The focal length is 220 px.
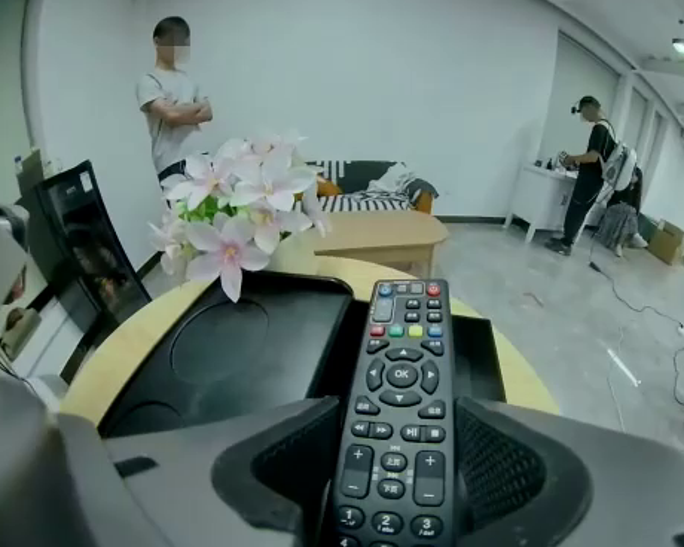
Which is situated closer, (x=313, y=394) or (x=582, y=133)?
(x=313, y=394)

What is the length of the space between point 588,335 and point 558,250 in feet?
4.109

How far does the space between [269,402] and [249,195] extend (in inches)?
5.97

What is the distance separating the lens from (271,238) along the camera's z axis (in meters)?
0.186

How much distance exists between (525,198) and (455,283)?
156.2cm

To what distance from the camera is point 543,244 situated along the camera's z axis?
1.838 meters

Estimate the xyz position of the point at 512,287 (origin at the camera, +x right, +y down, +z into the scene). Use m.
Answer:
(1.224, 0.091, 1.328)

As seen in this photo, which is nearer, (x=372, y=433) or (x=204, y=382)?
(x=372, y=433)

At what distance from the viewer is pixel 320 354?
0.144 m

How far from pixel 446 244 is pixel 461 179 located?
0.793m

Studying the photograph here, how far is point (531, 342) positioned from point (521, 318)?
0.637 feet

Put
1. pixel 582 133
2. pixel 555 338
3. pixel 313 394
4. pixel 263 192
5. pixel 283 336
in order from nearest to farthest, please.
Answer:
pixel 313 394 < pixel 283 336 < pixel 263 192 < pixel 555 338 < pixel 582 133

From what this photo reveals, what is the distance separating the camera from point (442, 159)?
6.342ft

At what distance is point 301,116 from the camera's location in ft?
5.823

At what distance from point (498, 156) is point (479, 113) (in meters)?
0.510

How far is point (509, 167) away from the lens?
6.246ft

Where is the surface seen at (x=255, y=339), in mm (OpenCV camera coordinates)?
(-65, 47, 161)

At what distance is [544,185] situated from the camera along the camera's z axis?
158.7 cm

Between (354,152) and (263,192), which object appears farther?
(354,152)

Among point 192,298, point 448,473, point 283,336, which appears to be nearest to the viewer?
point 448,473

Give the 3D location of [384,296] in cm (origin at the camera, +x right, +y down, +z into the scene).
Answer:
(2.3, 1.2, 11.9)

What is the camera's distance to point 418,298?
11.3 cm

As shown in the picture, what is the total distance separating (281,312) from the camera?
17.8 cm
